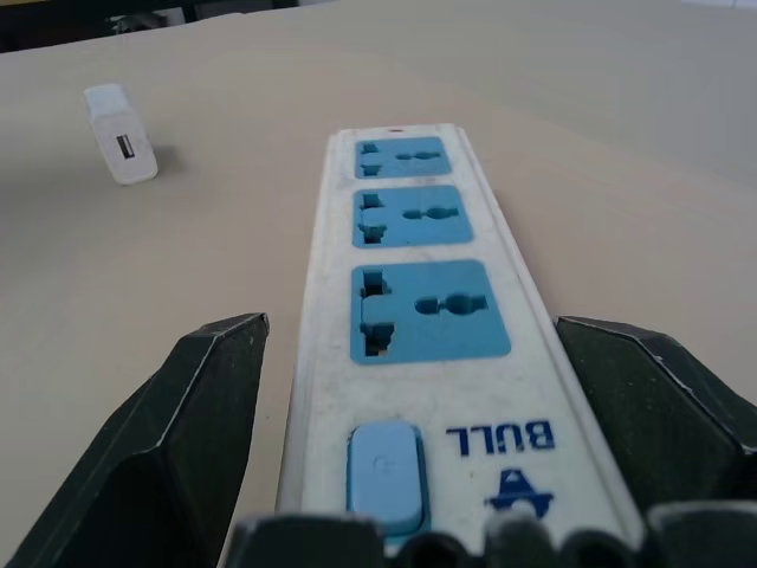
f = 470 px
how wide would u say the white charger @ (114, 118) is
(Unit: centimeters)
2.2 centimeters.
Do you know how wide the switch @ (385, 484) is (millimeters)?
11 millimeters.
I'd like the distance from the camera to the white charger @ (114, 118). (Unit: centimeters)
22.5 centimeters.
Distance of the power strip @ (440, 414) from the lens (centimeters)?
7.8 centimeters.
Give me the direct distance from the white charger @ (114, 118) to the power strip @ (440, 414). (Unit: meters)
0.226 meters.
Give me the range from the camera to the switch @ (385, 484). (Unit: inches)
2.7 inches.
